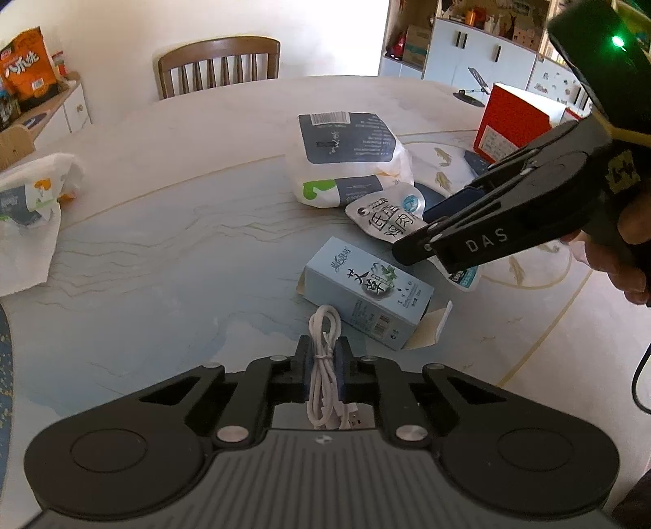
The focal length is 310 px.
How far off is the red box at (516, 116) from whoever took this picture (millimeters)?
Roughly 291 millimeters from the viewpoint.

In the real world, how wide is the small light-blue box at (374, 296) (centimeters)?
It measures about 4.2 centimeters.

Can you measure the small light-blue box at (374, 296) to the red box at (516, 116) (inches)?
Roughly 12.9 inches in a straight line.

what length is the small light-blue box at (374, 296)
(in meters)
Approximately 0.081 meters.

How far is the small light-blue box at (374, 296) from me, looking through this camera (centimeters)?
16.0 centimeters.

